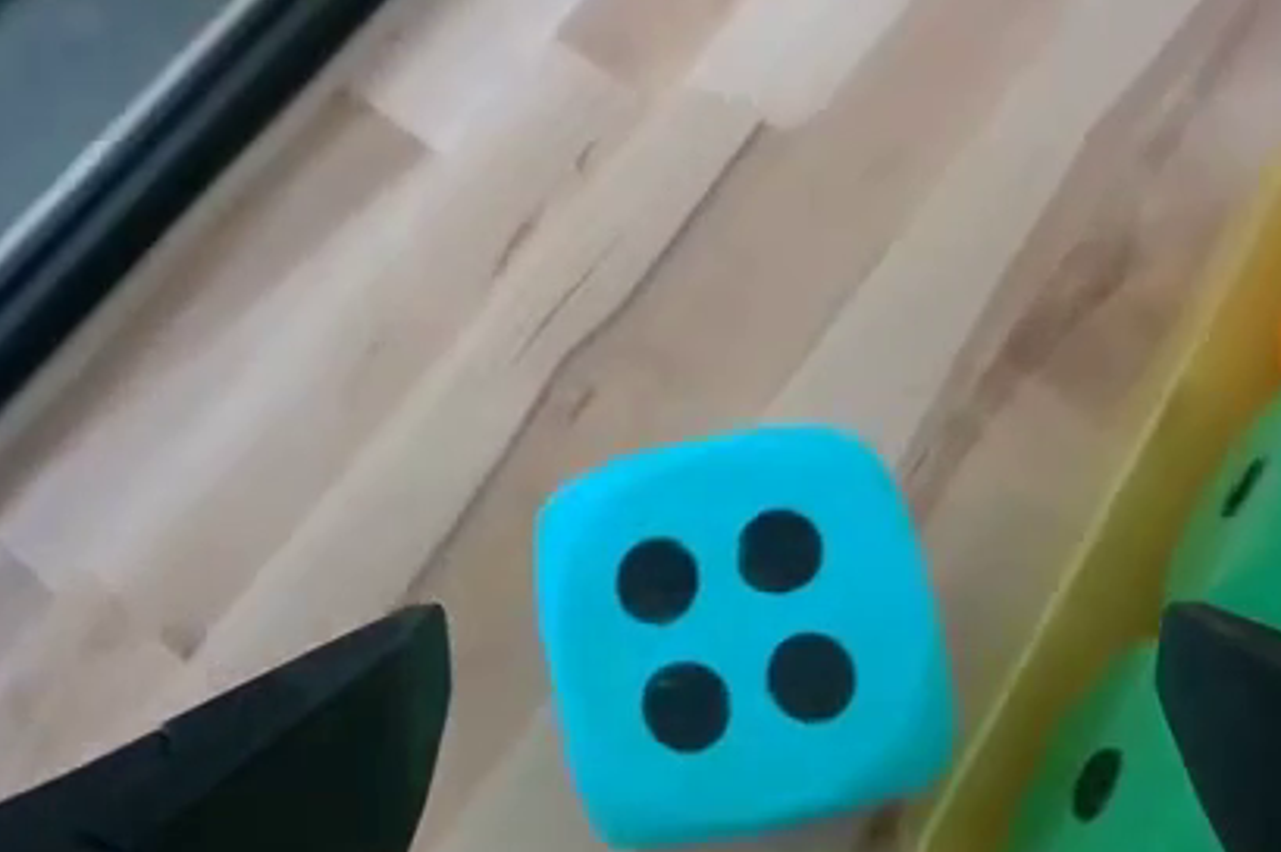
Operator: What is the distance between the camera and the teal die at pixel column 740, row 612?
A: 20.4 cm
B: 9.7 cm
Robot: A
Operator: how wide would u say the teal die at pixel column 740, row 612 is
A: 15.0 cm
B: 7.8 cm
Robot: B
